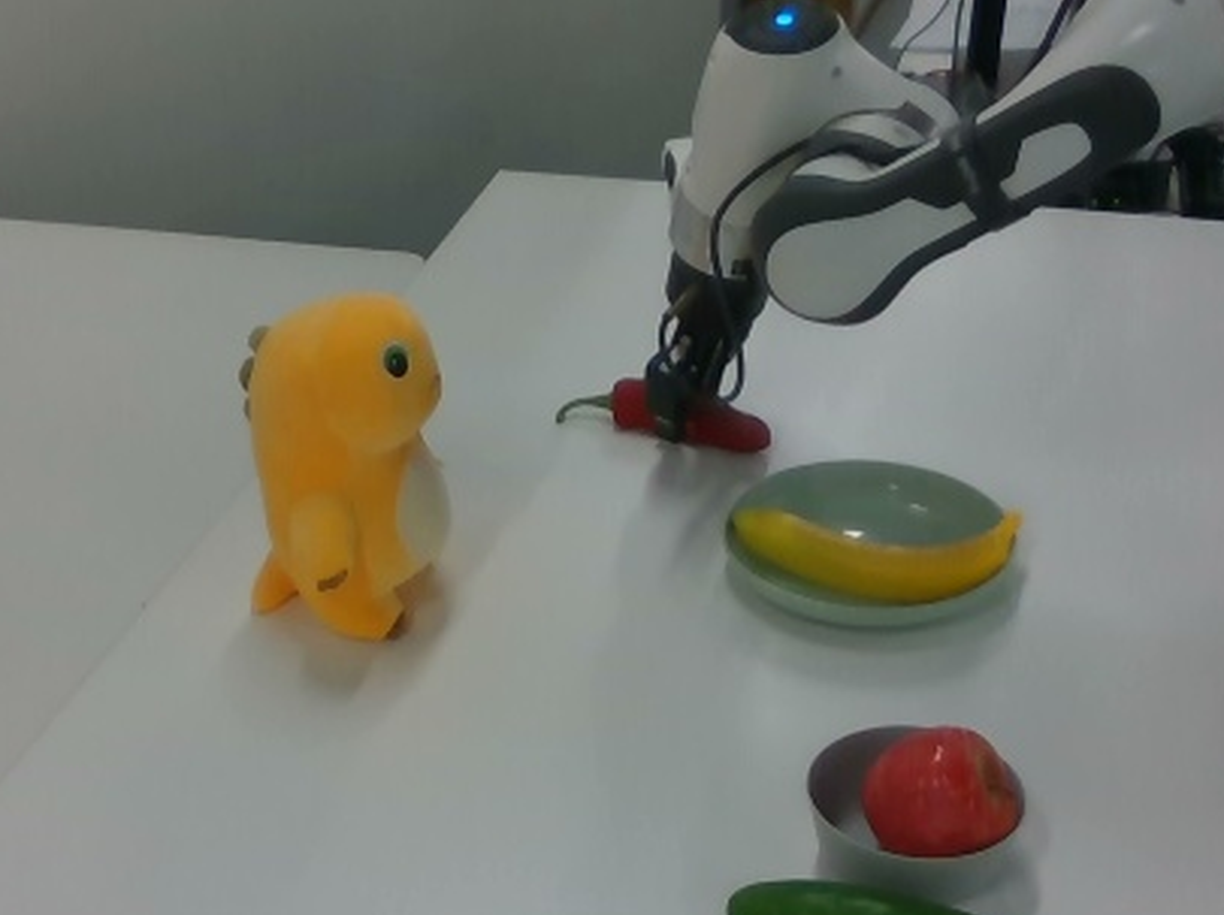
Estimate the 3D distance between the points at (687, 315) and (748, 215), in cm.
11.0
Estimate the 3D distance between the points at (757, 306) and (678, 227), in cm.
8.9
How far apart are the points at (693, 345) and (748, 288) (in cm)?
6.3
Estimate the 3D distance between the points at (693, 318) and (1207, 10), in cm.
42.9
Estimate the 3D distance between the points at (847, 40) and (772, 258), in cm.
15.2
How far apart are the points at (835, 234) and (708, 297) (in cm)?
20.3
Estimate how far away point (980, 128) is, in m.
1.059
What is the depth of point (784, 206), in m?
1.142
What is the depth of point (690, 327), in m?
1.350
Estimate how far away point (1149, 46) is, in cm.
100.4
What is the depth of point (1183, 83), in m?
1.009
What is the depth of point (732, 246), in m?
1.271
